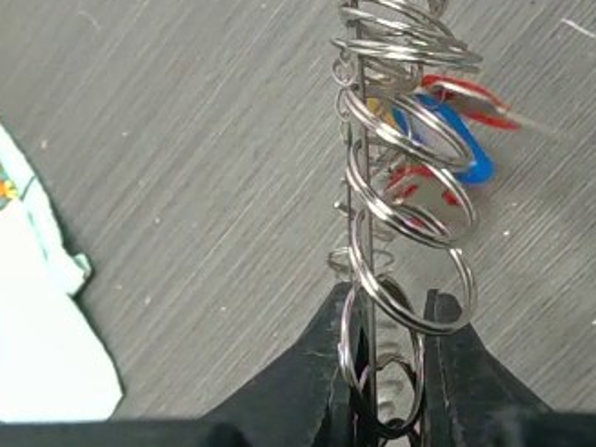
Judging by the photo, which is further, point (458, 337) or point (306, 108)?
point (306, 108)

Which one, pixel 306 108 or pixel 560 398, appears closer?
pixel 560 398

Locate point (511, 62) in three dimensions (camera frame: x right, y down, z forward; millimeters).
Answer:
(87, -66, 283)

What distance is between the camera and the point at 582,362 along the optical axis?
0.800ft

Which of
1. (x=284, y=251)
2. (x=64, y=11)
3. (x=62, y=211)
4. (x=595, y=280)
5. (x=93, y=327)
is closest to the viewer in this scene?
(x=595, y=280)

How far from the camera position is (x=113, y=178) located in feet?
1.391

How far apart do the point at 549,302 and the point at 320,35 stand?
0.173 metres

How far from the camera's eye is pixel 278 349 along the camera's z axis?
1.080 ft

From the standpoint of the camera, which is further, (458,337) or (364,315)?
(364,315)

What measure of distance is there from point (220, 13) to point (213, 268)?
0.457 feet

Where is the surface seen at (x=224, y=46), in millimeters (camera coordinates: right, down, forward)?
(-38, -94, 388)

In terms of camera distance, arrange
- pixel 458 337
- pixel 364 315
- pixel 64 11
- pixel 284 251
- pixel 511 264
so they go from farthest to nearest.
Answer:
pixel 64 11, pixel 284 251, pixel 511 264, pixel 364 315, pixel 458 337

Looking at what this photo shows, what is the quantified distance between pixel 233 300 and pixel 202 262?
3.0 centimetres

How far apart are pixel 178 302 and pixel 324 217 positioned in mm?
96

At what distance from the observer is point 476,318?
0.272 m

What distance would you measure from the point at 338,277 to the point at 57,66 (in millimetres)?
268

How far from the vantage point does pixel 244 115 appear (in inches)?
14.58

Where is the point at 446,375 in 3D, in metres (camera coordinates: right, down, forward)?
(0.020, 0.020, 0.094)

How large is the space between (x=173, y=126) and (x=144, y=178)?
0.110 feet

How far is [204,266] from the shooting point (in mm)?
368

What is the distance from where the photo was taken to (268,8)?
0.374 m

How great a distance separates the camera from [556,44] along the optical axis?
0.272 m

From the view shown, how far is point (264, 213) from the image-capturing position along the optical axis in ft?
1.146
